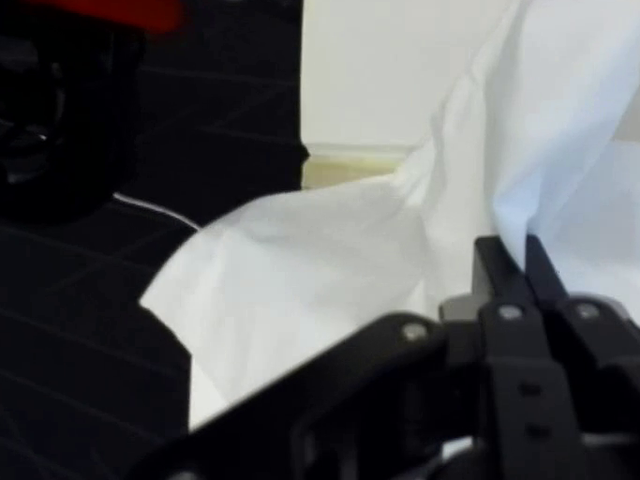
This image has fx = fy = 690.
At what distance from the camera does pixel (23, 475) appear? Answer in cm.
172 cm.

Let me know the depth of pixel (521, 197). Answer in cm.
15 cm.

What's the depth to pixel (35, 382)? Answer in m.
1.66 m.

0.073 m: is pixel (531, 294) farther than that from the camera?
Yep.

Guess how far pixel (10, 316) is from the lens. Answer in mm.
1687 mm.

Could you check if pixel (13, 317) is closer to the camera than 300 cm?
Yep.

